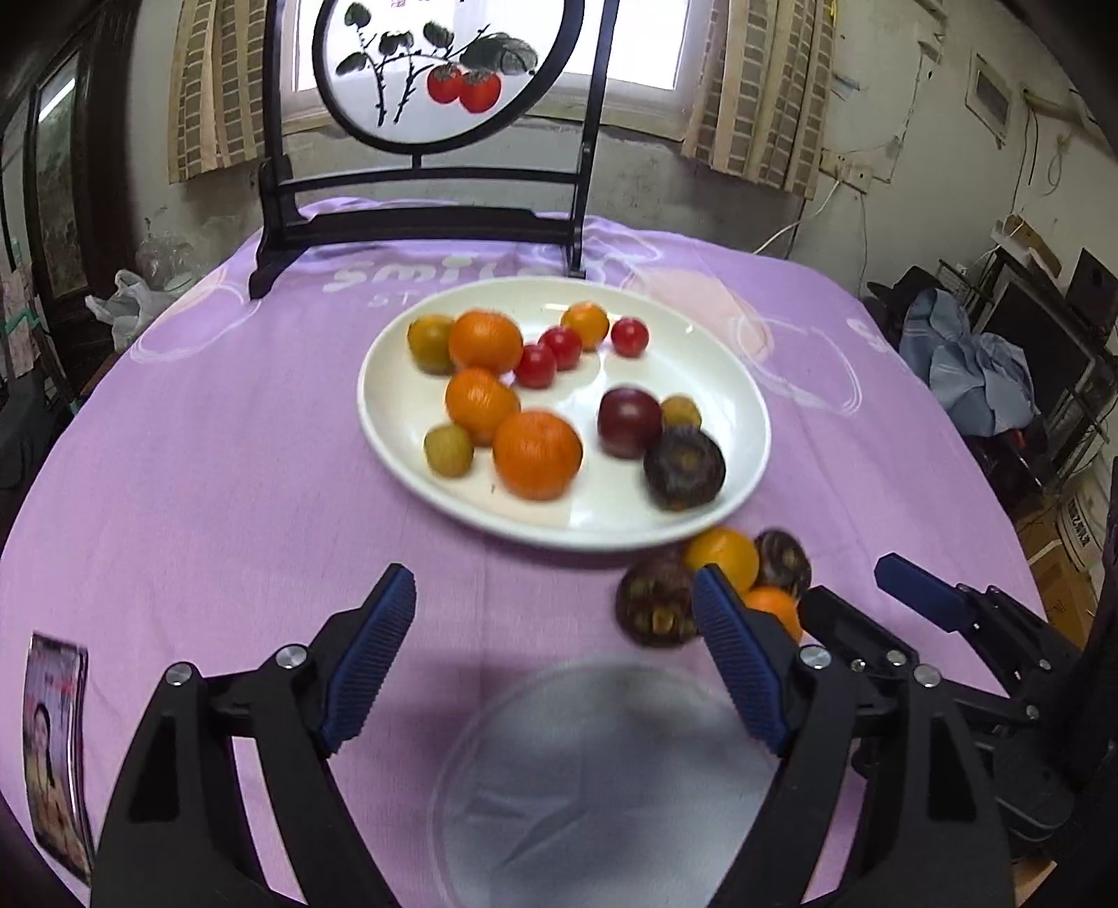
### quick one: does the orange at x=537, y=449 move right or left to get to the purple cloth at x=215, y=502?
left

### Keeping the white plate at x=607, y=512 where it is, which way must the purple cloth at x=215, y=502 be moved to reach it, right or left?
right

### Is the orange at x=537, y=449 narrow enough to be grasped by fingers that can open only to 0.024 meters?
no

